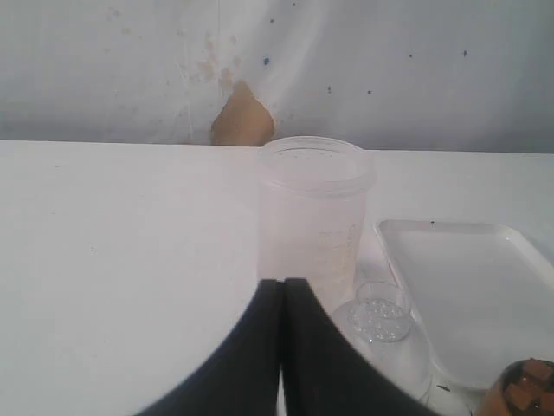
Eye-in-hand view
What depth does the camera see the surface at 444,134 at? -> ~85.0 cm
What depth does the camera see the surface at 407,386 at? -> ~30.5 cm
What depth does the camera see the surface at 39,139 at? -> ~80.3 cm
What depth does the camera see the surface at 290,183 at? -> ~31.8 cm
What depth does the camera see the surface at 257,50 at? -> ~75.3 cm
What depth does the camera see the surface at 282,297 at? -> ~10.2 cm
